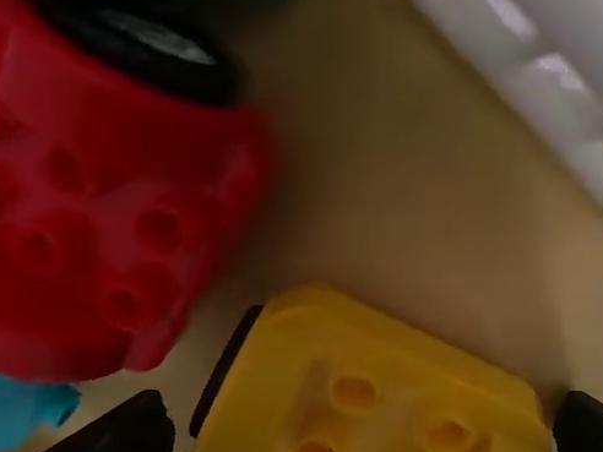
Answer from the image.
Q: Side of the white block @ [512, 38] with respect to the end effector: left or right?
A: Right
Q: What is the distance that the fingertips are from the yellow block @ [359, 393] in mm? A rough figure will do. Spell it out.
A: Fifteen millimetres
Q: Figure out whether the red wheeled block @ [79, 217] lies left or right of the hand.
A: Left
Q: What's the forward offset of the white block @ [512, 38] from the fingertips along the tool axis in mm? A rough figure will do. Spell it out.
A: Thirteen millimetres
